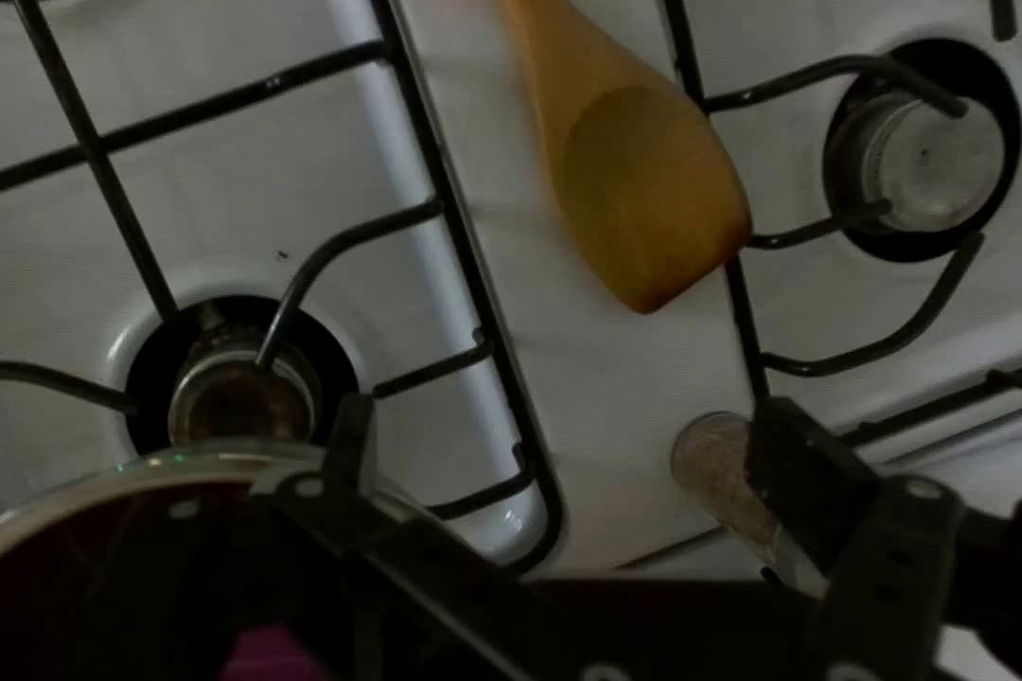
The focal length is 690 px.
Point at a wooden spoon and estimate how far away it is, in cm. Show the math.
Location: (642, 190)
Endpoints: (545, 172), (689, 97)
Apparent span = √((689 - 545)² + (172 - 97)²) = 162 px
True span ≈ 6.2 cm
Distance = focal length × true span / apparent span = 690 × 6.2 / 162 = 26.4 cm
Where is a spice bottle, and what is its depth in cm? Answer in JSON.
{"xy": [713, 473], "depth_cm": 28.2}
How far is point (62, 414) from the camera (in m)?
0.30
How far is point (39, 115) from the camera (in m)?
0.27
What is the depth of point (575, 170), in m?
0.27
